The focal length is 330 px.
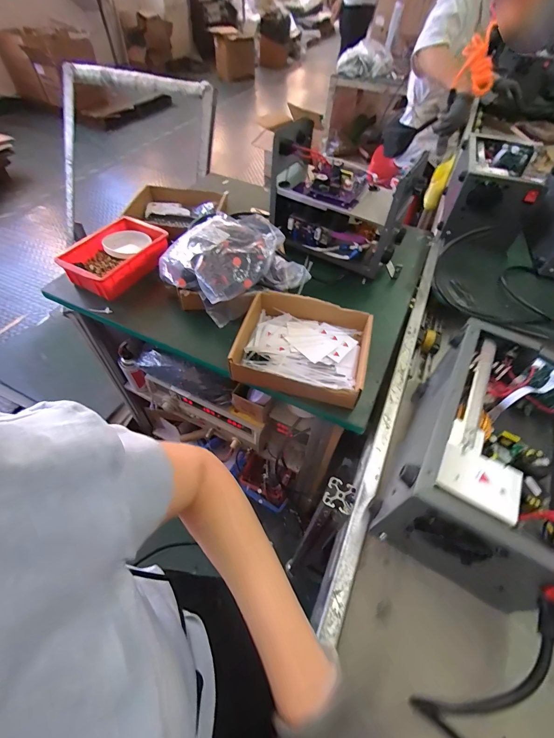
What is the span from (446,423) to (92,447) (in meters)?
0.333

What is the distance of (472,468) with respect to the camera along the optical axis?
329mm

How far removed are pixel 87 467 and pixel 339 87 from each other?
8.966ft

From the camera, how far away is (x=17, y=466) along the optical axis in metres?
0.147

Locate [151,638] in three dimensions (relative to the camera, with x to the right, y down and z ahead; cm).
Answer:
(-8.3, 17.8, 21.6)

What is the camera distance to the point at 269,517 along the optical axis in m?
1.144

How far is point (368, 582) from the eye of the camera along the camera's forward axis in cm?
38.7

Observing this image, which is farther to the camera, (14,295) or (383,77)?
(383,77)

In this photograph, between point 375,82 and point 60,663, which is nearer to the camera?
point 60,663

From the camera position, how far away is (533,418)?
451 mm

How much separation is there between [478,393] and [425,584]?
0.774 feet

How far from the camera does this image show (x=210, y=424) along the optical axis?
2.847ft

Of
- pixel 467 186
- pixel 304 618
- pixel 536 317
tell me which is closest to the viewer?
pixel 304 618

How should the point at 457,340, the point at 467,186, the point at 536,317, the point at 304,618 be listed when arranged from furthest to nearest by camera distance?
the point at 467,186
the point at 536,317
the point at 457,340
the point at 304,618

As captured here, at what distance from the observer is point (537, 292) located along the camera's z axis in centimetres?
72.2

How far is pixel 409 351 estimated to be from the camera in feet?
2.025

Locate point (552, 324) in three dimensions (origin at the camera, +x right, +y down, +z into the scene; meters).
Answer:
(0.566, -0.092, 0.671)

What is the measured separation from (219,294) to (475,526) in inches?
17.70

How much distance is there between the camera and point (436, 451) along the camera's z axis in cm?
33.0

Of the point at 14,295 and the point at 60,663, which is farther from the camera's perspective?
the point at 14,295

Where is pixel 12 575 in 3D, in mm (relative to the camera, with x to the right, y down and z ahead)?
(-112, 88, 139)

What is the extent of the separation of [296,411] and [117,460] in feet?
1.902

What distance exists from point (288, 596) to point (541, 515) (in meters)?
0.261
